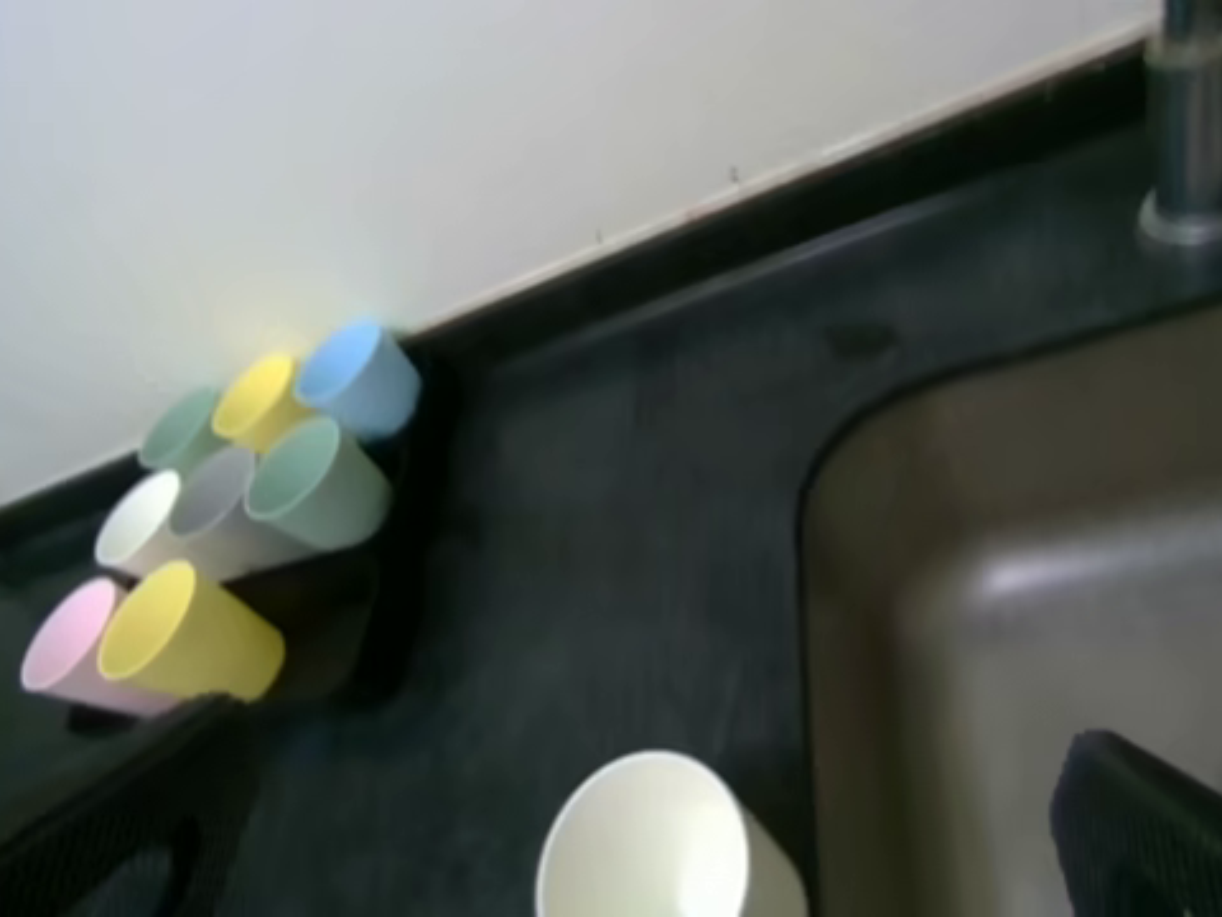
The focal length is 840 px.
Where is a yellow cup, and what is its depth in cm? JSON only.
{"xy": [189, 645], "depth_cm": 49.1}
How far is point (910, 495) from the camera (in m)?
0.500
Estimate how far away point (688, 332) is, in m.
0.562
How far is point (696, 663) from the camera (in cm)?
40.8
